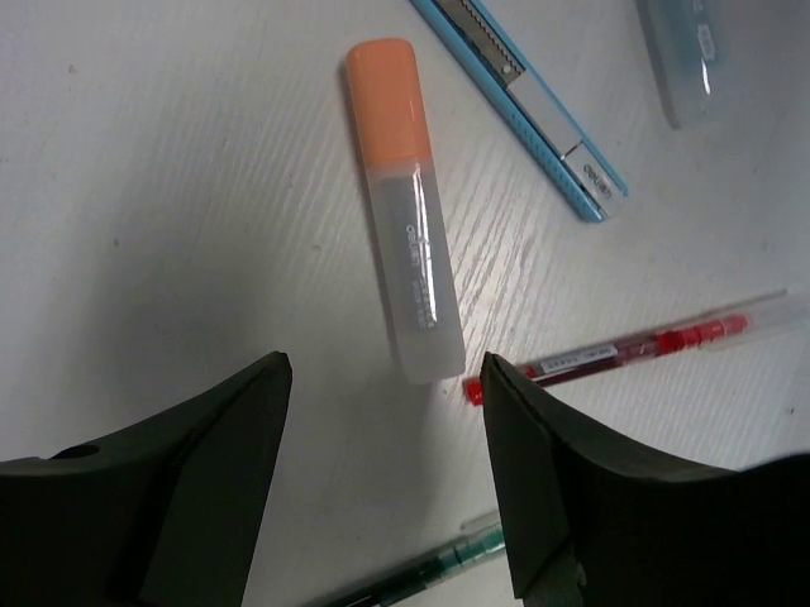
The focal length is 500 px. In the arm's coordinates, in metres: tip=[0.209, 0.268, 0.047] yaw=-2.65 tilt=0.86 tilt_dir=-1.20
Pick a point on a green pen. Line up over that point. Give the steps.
Green pen: pixel (479, 546)
Going straight down, the gripper lands at: (374, 352)
Gap right in the picture ≈ 0.041 m
Gap up in the picture ≈ -0.076 m
Picture right, in the arm's axes = (cos(yaw), sin(yaw)) = (cos(-2.65), sin(-2.65)) = (-0.882, -0.472)
Picture up, in the arm's axes = (-sin(yaw), cos(yaw)) = (0.472, -0.882)
Move = gap right * picture right + gap up * picture up = 0.041 * (-0.882, -0.472) + (-0.076) * (0.472, -0.882) = (-0.072, 0.048) m
Target = tip + move = (0.209, 0.268) + (-0.072, 0.048) = (0.137, 0.316) m
Distance to move = sqrt((-0.072)^2 + 0.048^2) = 0.087 m
Lined up already (within 0.02 m)? 0.087 >= 0.02, so no
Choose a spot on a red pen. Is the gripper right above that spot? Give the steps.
Red pen: pixel (724, 328)
Going straight down, the gripper lands at: (374, 352)
Gap right in the picture ≈ 0.138 m
Gap up in the picture ≈ 0.010 m
Picture right, in the arm's axes = (cos(yaw), sin(yaw)) = (cos(-2.65), sin(-2.65)) = (-0.882, -0.472)
Picture up, in the arm's axes = (-sin(yaw), cos(yaw)) = (0.472, -0.882)
Move = gap right * picture right + gap up * picture up = 0.138 * (-0.882, -0.472) + 0.010 * (0.472, -0.882) = (-0.117, -0.074) m
Target = tip + move = (0.209, 0.268) + (-0.117, -0.074) = (0.092, 0.194) m
Distance to move = sqrt((-0.117)^2 + (-0.074)^2) = 0.138 m
Lined up (within 0.02 m)? 0.138 >= 0.02, so no
